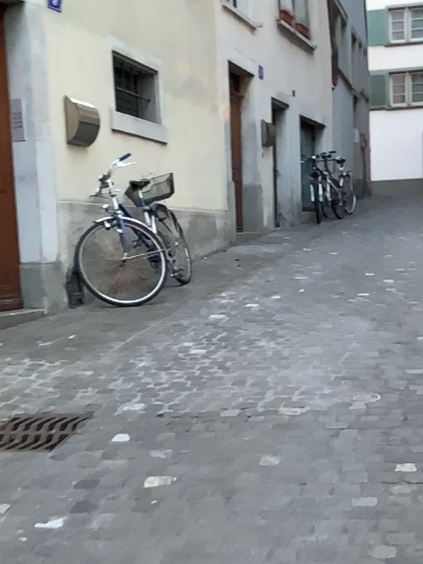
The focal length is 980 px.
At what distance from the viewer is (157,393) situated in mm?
4678

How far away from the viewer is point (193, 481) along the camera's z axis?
3486 millimetres

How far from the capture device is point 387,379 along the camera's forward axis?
15.2ft

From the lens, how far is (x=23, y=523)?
127 inches

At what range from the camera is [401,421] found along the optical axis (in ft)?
13.1

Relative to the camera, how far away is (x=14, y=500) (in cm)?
344

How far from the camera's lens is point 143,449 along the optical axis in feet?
12.7
